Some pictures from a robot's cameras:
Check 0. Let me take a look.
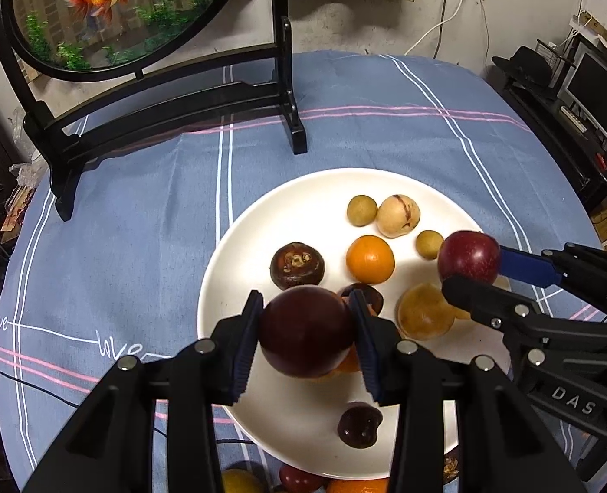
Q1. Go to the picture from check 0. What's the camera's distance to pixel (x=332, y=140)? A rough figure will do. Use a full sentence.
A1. Along the camera's viewing axis, pixel (x=332, y=140) is 0.30 metres out.

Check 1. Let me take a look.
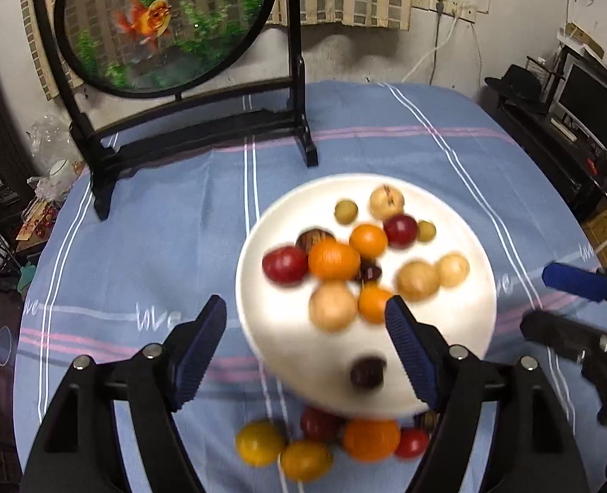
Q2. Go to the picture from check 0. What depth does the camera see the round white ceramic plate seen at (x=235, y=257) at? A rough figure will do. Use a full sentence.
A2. The z-distance from the camera to the round white ceramic plate seen at (x=235, y=257) is 0.20 metres.

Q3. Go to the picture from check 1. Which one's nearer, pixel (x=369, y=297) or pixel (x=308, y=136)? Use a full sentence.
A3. Between pixel (x=369, y=297) and pixel (x=308, y=136), the one closer to the camera is pixel (x=369, y=297).

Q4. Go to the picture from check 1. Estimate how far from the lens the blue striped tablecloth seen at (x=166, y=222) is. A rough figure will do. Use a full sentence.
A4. Along the camera's viewing axis, the blue striped tablecloth seen at (x=166, y=222) is 0.31 metres out.

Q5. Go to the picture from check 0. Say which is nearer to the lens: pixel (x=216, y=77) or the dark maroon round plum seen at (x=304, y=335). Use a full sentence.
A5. Of pixel (x=216, y=77) and the dark maroon round plum seen at (x=304, y=335), the lower depth value goes to the dark maroon round plum seen at (x=304, y=335).

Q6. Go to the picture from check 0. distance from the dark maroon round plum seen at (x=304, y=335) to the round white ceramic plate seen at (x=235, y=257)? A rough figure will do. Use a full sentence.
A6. A straight line from the dark maroon round plum seen at (x=304, y=335) to the round white ceramic plate seen at (x=235, y=257) would be 0.13 metres long.

